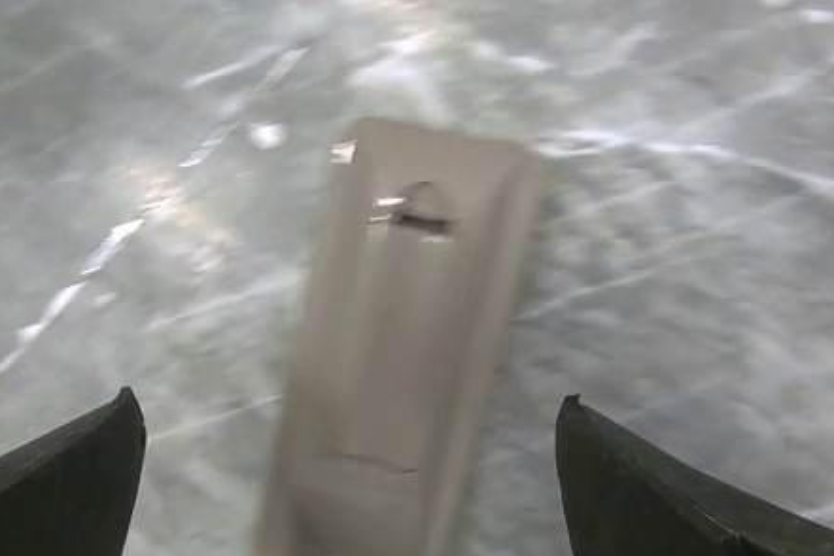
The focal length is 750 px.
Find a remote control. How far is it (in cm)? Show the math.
Pixel: (396, 382)
Edge pixels: (291, 363), (487, 403)
Apparent span = √((487 - 291)² + (403 - 363)²) = 200 px
Physical span ≈ 5.2 cm
Distance from the camera = focal length × physical span / apparent span = 750 × 5.2 / 200 = 19.5 cm
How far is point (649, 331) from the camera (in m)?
0.186
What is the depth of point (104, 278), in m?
0.197
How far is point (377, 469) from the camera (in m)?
0.201
